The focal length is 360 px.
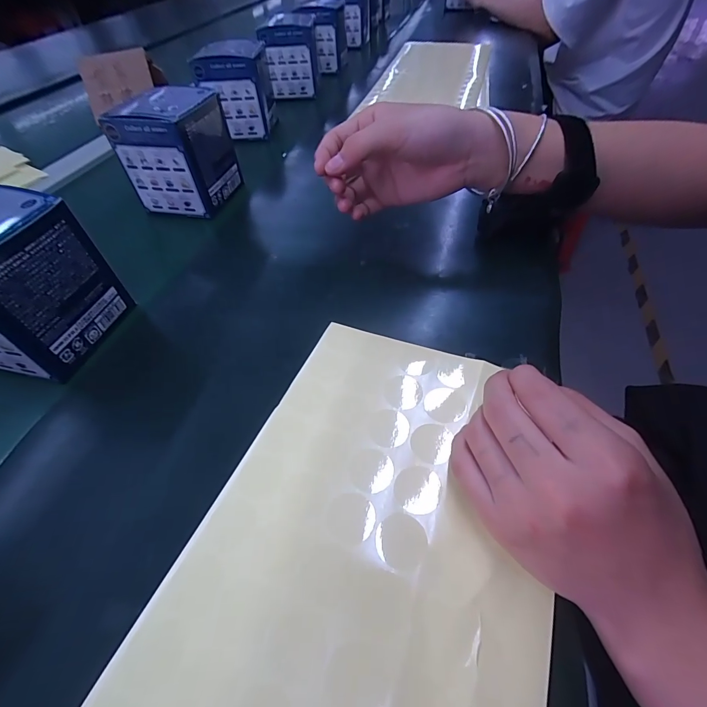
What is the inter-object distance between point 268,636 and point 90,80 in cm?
72.6

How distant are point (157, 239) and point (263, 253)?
12.6 centimetres

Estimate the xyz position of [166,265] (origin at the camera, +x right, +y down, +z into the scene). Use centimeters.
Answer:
(-19.5, -9.2, 37.5)

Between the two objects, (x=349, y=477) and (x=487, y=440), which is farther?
(x=349, y=477)

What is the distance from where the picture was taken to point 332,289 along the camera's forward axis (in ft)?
0.972

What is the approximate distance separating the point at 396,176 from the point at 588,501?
0.242 m

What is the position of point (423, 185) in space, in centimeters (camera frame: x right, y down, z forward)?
(5.3, -12.6, 27.0)

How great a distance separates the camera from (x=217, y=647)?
15.1 cm

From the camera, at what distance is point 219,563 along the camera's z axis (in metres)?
0.170

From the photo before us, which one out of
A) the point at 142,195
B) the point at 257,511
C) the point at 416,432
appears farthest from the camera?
the point at 142,195

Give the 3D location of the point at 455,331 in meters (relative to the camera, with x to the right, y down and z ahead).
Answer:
(0.073, -0.016, 0.257)

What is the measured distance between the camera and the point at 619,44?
0.858 metres

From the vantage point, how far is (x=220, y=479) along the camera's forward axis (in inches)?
7.80

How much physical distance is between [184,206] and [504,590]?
408 mm

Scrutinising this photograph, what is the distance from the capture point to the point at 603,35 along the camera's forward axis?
85.2 centimetres

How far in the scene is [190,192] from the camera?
13.93 inches

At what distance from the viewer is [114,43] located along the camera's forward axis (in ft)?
3.339

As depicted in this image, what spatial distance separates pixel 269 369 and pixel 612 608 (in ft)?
0.693

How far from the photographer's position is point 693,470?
26.7 centimetres

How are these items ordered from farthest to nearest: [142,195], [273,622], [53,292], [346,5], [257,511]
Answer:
1. [346,5]
2. [142,195]
3. [53,292]
4. [257,511]
5. [273,622]

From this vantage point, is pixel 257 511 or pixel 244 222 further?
pixel 244 222

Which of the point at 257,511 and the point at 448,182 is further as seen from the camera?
the point at 448,182

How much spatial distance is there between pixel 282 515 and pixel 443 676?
0.093 metres
